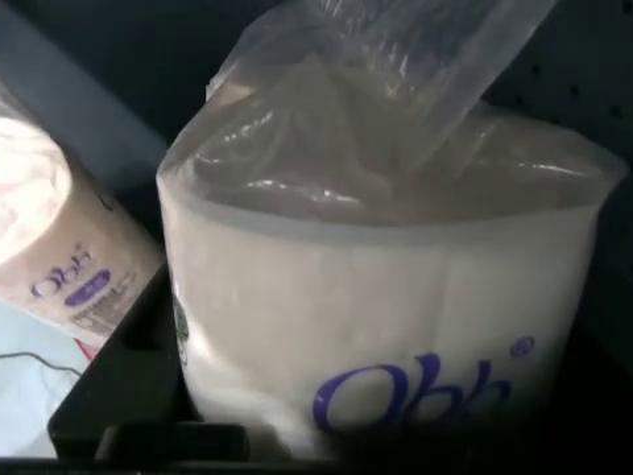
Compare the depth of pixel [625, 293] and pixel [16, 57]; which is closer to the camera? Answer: Pixel [625, 293]
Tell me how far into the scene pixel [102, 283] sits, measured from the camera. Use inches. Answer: Approximately 8.4 in
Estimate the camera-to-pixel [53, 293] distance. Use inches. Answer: Approximately 7.7 in
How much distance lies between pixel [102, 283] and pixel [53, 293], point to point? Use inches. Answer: Approximately 0.9 in
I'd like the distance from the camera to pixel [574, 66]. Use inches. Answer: Approximately 9.9 in
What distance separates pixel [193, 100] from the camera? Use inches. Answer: Approximately 16.6 in
